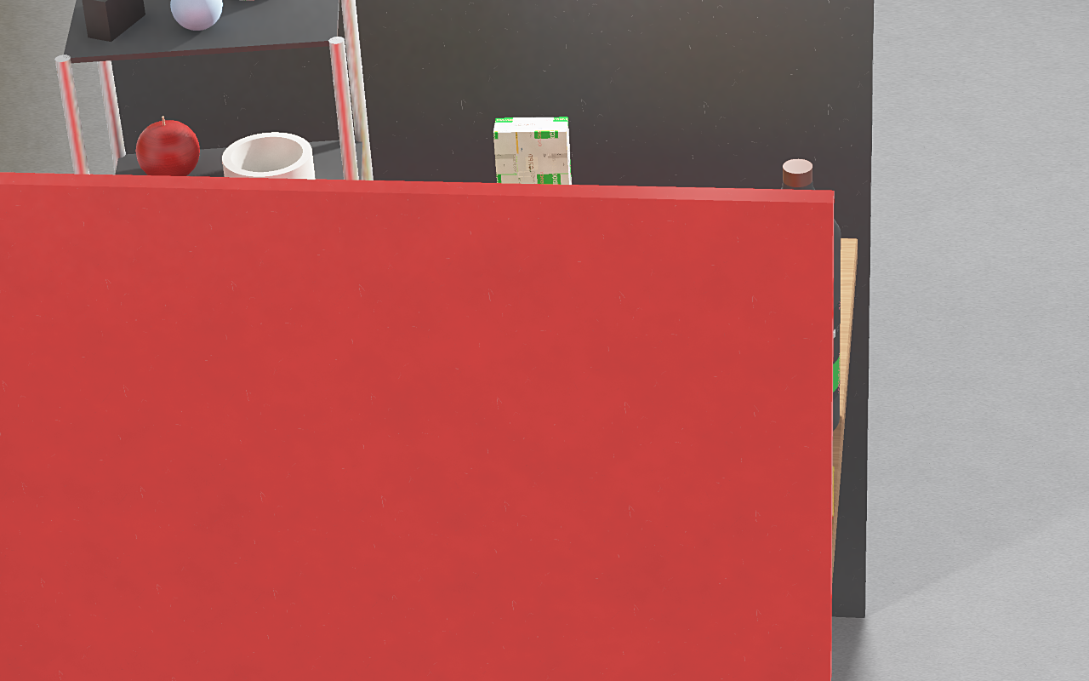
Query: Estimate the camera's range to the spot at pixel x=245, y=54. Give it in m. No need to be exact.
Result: 3.4
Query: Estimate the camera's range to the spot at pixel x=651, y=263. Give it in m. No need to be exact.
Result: 2.3
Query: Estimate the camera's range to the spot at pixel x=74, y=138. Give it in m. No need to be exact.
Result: 2.7
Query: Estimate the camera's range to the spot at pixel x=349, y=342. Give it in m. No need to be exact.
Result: 2.3
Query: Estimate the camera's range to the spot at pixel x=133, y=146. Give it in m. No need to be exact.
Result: 3.5
